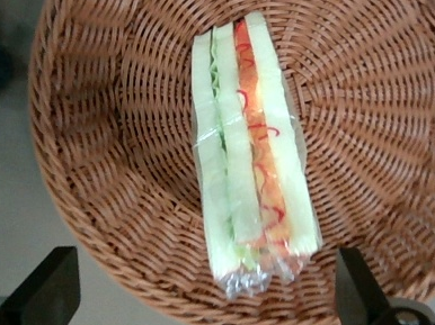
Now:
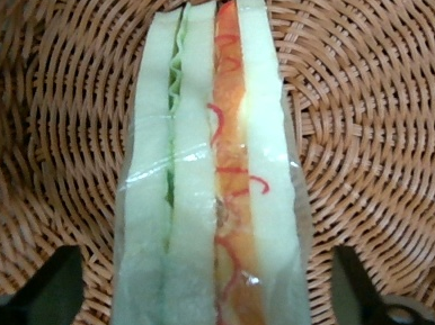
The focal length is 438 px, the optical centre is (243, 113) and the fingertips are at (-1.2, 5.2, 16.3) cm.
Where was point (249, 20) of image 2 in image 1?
[255, 33]
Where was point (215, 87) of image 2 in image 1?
[240, 78]
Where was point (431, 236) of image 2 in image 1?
[408, 160]
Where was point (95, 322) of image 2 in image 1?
[185, 248]
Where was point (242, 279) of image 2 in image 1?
[270, 180]
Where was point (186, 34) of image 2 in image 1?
[217, 48]
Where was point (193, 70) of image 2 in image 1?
[225, 70]
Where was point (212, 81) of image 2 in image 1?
[237, 75]
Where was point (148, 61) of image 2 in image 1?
[195, 69]
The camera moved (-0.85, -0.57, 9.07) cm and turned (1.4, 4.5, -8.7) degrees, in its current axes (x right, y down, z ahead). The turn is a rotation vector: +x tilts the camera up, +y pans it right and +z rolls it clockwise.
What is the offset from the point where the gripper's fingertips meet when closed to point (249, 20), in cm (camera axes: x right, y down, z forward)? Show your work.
In image 1: (255, 33)
Lens distortion: small
Without the rotation = (255, 33) rotated by (-1.4, -4.5, 8.7) degrees = (232, 44)
Shift in y = 44 - 20 = 24 px
Pixels from centre = 44 - 113 = -69 px
Depth = (focal length * move down - pixels from centre * move ahead) / shift = (438 * (-0.57) - (-69) * 9.07) / 24 = (-249.66 - (-625.83)) / 24 = 376.17 / 24 = 15.7 cm
Right of the camera = (x - centre x) * depth / focal length = (249 - 243) * 15.7 / 438 = 0.2 cm
Down from the camera = (y - centre y) * depth / focal length = (20 - 113) * 15.7 / 438 = -3.3 cm
Offset = (right, down, depth) - fingertips = (0.2, -3.3, 15.7) - (-1.2, 5.2, 16.3) = (1.4, -8.5, -0.6) cm
Between the fingers? no
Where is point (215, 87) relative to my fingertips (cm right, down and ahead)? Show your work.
In image 1: (240, 78)
Lens distortion: small
Without the rotation = (240, 78) rotated by (-1.4, -4.5, 8.7) degrees = (210, 86)
Shift in x = 210 - 215 = -5 px, too small to triangulate
Depth ~ 14.5 cm
Right of the camera = (x - centre x) * depth / focal length = (215 - 243) * 14.5 / 438 = -0.9 cm
Down from the camera = (y - centre y) * depth / focal length = (87 - 113) * 14.5 / 438 = -0.9 cm
Offset = (right, down, depth) - fingertips = (-0.9, -0.9, 14.5) - (-1.2, 5.2, 16.3) = (0.3, -6.1, -1.8) cm
Between the fingers? no
